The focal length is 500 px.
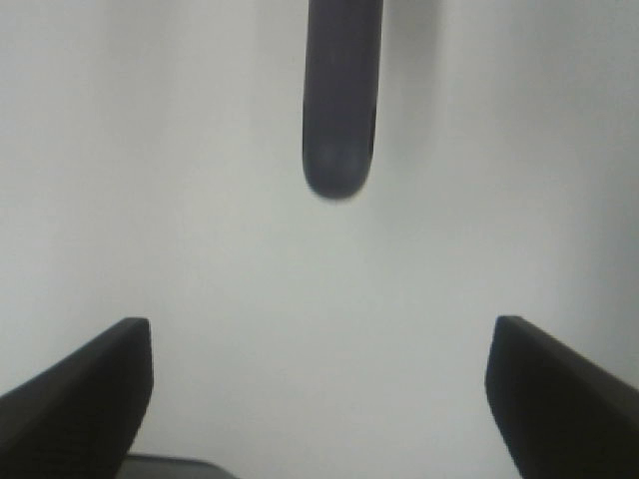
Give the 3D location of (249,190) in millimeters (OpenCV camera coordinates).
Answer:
(-46, -21, 323)

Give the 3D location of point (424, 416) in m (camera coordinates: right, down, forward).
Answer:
(0.070, 0.131, 0.338)

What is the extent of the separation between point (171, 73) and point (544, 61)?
229 millimetres

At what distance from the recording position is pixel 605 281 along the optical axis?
12.49 inches

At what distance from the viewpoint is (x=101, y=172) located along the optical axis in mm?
326

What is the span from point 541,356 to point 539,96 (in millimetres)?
249

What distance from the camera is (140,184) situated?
32.6 centimetres

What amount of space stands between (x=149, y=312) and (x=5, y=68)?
0.595 ft

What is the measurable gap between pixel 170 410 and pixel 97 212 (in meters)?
0.14

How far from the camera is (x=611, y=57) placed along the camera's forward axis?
0.985ft

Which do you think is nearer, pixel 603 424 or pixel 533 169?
pixel 603 424

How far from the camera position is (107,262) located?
33.5cm

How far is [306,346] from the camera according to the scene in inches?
13.21

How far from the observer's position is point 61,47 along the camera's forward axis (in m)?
0.32

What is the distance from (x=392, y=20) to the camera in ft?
1.00

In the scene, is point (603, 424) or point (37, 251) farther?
point (37, 251)

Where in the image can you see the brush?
(341, 100)

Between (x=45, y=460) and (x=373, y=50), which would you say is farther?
(x=373, y=50)
